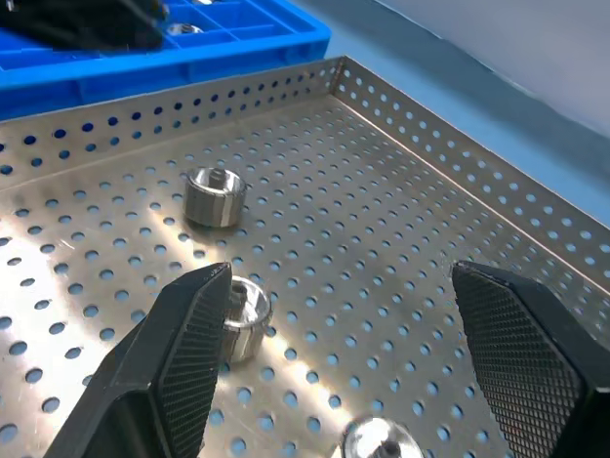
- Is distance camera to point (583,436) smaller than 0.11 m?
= yes
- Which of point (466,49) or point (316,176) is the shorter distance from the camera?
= point (316,176)
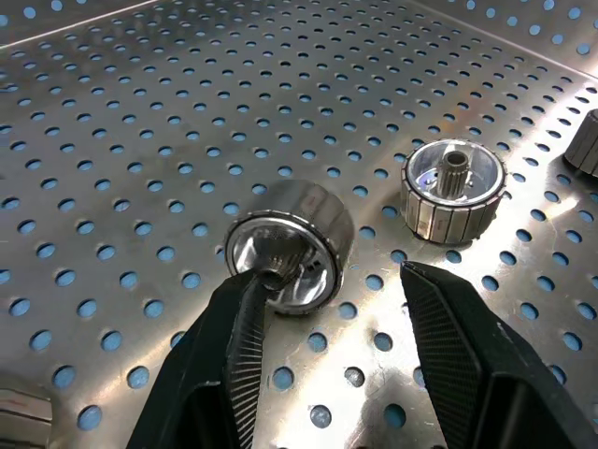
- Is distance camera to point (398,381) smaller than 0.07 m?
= no
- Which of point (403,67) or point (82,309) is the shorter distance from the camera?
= point (82,309)
